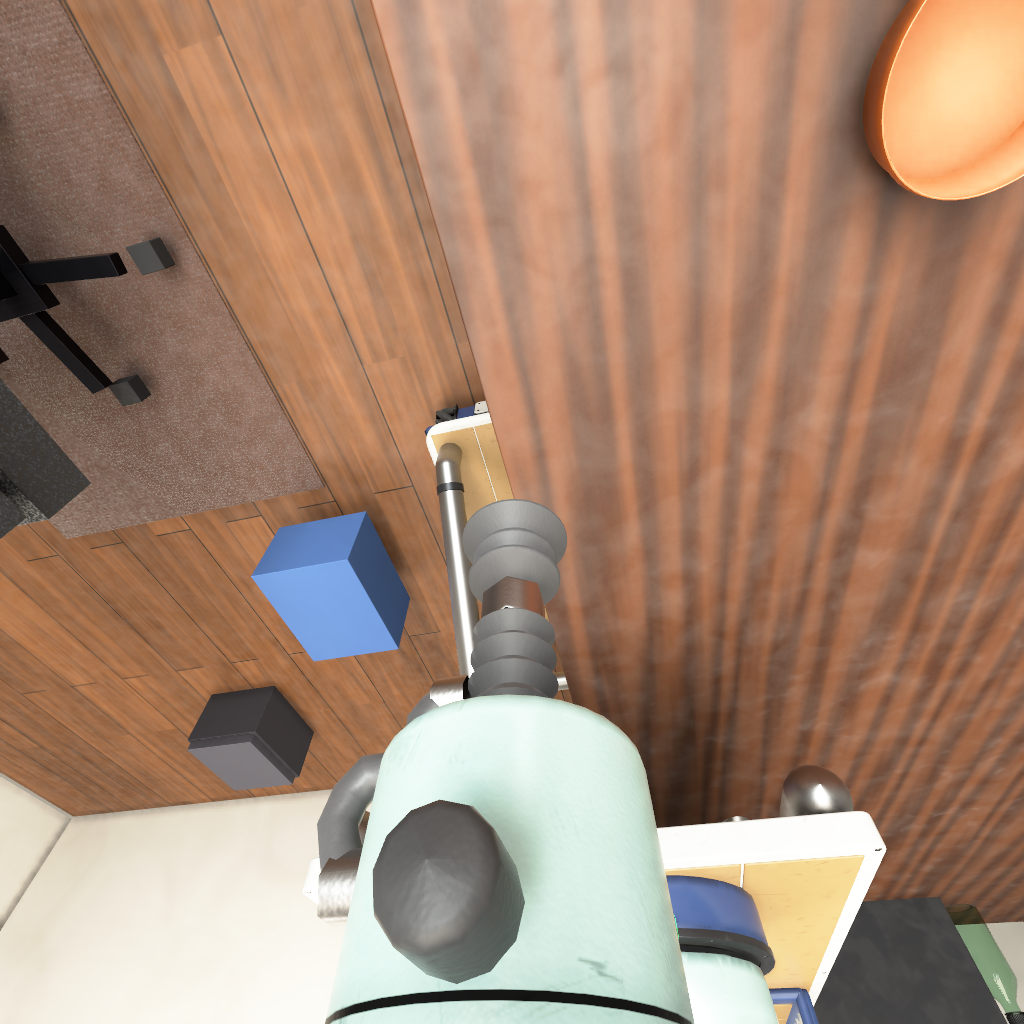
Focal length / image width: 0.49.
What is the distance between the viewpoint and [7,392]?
2.280ft

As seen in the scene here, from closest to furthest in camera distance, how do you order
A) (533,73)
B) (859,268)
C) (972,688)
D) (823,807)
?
(533,73), (859,268), (823,807), (972,688)

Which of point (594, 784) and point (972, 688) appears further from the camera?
point (972, 688)

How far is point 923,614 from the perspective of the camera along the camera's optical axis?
1.850ft

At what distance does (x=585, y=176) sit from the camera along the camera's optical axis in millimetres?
328

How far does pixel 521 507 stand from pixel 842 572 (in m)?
0.532

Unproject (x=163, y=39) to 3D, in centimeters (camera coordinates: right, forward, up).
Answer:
(-56.4, 84.6, 76.5)

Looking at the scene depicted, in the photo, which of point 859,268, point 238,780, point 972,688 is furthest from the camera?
point 238,780

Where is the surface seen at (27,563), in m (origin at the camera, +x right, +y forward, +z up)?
(-1.440, 1.553, -0.153)

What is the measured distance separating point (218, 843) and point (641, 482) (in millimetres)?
2756

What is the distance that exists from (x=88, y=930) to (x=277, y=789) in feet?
2.748

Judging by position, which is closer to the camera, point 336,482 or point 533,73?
point 533,73

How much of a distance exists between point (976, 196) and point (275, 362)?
1189mm

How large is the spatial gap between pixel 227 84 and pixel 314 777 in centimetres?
241.4

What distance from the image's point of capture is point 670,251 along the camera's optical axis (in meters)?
0.353

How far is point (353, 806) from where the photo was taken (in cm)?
8.0

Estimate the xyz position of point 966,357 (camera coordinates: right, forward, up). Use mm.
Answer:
(343, 394, 116)

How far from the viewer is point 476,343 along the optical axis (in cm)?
39.2

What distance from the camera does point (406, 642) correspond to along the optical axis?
5.745ft

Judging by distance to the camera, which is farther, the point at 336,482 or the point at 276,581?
the point at 336,482

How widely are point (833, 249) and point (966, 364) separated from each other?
0.498ft

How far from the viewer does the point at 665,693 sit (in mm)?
657

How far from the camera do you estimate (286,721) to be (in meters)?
1.936
